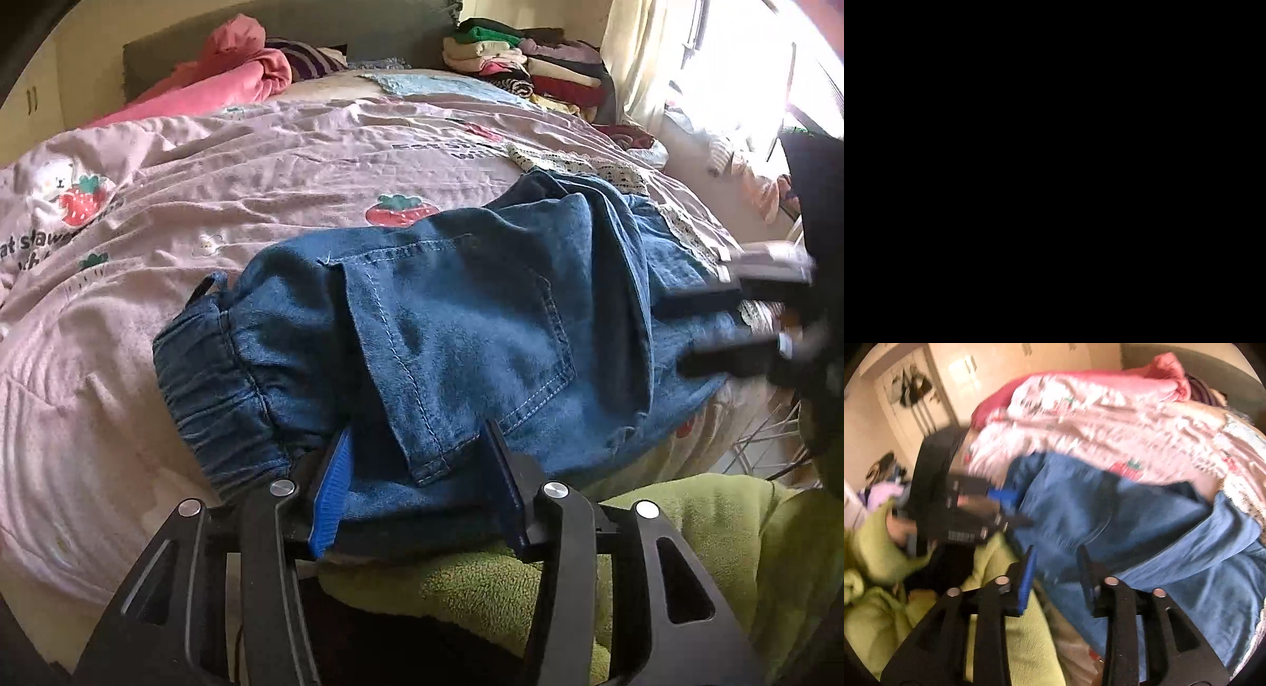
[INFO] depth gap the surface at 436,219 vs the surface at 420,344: 4cm
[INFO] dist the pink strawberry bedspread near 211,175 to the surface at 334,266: 26cm
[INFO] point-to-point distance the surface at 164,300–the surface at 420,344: 16cm
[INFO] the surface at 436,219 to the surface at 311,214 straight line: 11cm
